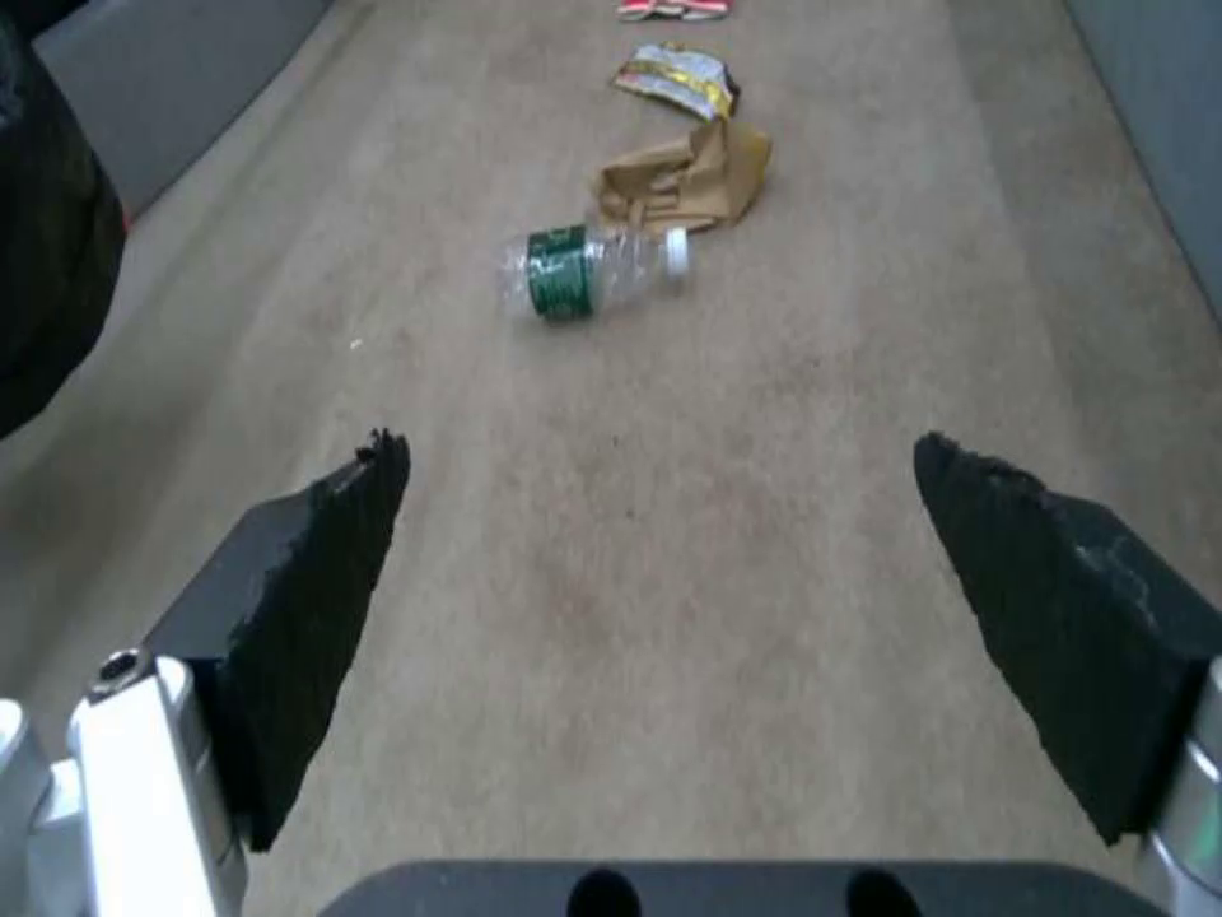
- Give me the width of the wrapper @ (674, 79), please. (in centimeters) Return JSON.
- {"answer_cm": 6.7}
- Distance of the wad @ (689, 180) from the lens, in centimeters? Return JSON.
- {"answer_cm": 60.3}
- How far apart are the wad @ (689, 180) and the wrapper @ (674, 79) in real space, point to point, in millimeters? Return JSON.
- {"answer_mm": 211}
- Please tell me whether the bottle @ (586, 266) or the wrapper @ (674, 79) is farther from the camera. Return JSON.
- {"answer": "wrapper"}
